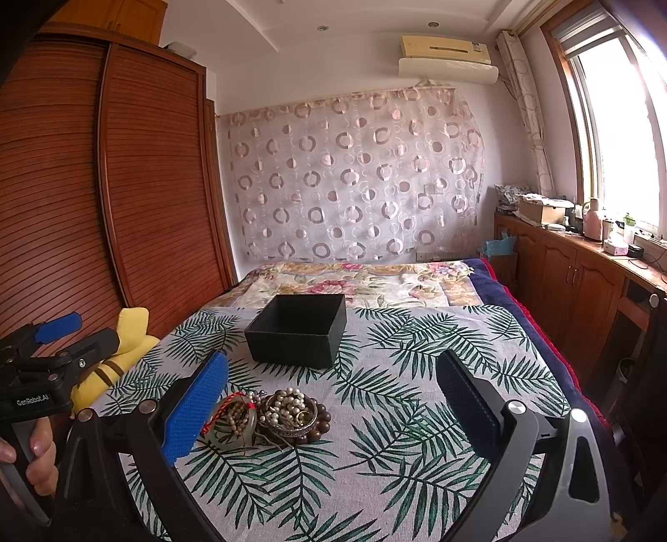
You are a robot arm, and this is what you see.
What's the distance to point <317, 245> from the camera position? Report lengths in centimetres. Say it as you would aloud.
two hundred thirty-one centimetres

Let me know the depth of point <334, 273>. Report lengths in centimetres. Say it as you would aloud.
one hundred fifty-two centimetres

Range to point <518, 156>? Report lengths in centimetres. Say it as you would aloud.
one hundred sixty-six centimetres

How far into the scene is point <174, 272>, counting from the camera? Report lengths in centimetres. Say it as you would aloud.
one hundred six centimetres

